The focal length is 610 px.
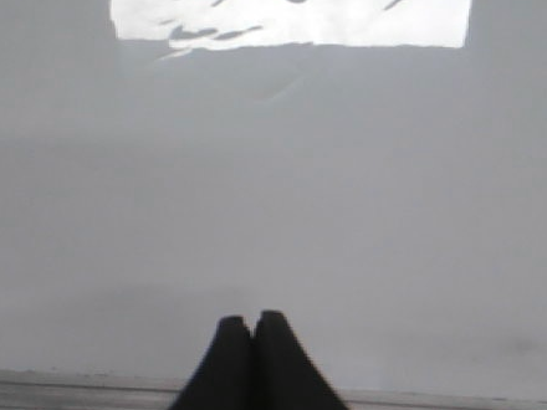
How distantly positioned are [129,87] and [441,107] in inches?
4.31

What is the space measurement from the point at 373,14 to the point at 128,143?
97 mm

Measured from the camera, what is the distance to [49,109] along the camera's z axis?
20.9cm

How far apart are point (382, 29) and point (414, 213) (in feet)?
0.215

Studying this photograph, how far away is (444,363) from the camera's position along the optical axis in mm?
215

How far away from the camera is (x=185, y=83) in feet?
0.696

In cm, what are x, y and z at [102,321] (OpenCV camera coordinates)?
(-5.9, 4.0, 21.2)

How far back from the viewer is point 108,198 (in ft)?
0.695

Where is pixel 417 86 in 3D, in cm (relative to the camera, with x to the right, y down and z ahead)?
(5.0, -4.2, 21.5)

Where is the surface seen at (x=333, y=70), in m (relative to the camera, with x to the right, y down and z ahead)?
(0.021, -0.047, 0.214)

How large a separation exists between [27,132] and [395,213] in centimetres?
13.1

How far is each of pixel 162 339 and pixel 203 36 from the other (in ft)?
0.350

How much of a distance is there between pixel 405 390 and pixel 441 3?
13.6 cm

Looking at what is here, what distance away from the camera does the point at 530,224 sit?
8.54 inches

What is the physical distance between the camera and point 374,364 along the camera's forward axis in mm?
214

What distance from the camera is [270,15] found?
0.699 feet

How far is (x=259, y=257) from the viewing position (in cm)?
21.4

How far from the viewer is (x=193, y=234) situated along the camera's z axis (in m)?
0.214
